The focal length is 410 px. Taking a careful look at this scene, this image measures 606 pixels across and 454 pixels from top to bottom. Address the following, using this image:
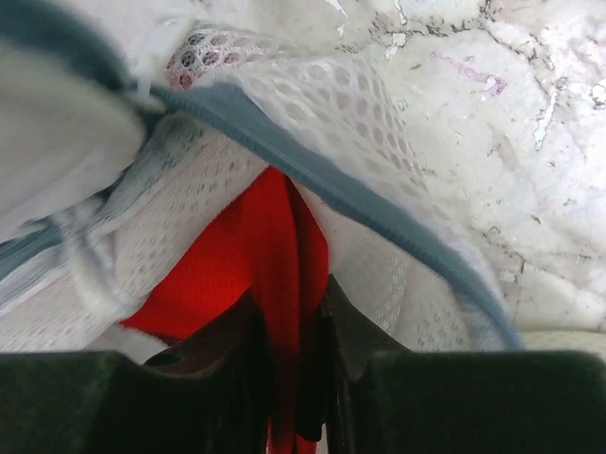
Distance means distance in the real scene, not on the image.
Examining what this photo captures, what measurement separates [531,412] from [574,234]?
146 mm

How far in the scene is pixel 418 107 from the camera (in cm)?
14.0

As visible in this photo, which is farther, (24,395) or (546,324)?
(546,324)

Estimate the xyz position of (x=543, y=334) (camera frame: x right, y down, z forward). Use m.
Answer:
(0.102, 0.046, 0.170)

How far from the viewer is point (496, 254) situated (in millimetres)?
159

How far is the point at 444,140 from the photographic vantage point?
0.143 meters

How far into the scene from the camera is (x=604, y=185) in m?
0.139

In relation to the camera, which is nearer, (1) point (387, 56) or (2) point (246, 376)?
(2) point (246, 376)

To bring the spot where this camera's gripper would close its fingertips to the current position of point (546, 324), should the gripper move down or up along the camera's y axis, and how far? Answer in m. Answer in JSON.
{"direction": "down", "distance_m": 0.022}

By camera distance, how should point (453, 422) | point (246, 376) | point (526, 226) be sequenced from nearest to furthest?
point (453, 422)
point (246, 376)
point (526, 226)

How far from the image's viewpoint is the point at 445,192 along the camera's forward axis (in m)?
0.152

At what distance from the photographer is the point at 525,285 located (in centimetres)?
16.3

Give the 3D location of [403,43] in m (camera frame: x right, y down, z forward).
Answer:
(0.033, -0.059, 0.131)

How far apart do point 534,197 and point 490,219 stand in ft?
0.056

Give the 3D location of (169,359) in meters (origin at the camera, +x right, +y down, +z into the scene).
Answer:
(-0.024, 0.024, 0.073)

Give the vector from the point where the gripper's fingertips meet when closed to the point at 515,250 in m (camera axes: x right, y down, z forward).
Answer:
(0.085, -0.010, 0.007)

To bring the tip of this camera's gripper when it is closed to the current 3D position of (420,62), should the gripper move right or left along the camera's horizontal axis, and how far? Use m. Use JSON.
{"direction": "right", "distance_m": 0.041}

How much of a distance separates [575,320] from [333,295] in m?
0.118

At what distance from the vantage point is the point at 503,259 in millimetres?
160

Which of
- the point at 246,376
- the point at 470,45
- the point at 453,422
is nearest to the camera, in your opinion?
the point at 453,422

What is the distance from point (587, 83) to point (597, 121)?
13 mm

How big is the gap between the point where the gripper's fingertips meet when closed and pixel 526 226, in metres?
0.089

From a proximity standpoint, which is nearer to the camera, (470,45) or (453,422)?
(453,422)

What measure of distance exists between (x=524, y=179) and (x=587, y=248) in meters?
0.039

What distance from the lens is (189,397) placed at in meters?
0.047

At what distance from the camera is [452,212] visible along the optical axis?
0.155 metres
